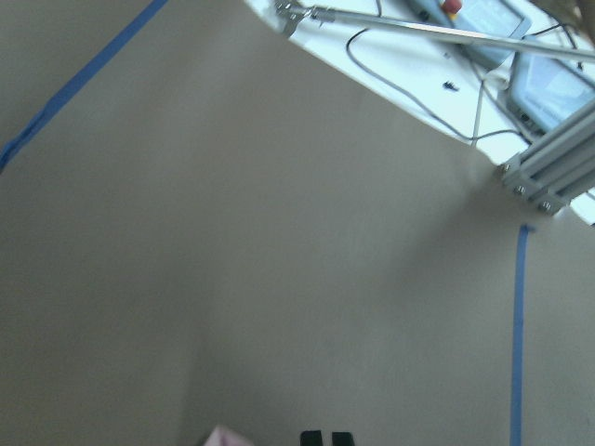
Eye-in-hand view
the point at column 110, row 312 vs the point at column 590, row 403 nearer camera:
the point at column 110, row 312
camera proximity the point at column 110, row 303 vs the point at column 314, row 306:
the point at column 110, row 303
distance from camera to the point at column 427, row 301:
0.340m
depth of the point at column 444, row 248:
0.373m
depth to the point at column 388, row 336:
0.312m
the point at column 444, row 248 distance from the point at column 427, row 301:
0.058m
